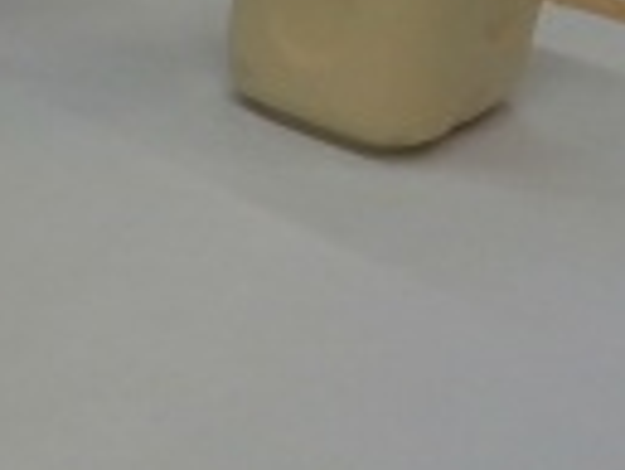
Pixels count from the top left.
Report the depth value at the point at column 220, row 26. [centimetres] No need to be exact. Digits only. 43
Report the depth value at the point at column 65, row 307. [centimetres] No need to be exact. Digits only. 26
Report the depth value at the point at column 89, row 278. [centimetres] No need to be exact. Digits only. 27
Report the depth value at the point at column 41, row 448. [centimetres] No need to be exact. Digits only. 21
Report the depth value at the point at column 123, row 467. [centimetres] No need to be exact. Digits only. 21
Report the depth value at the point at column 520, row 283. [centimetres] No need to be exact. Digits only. 29
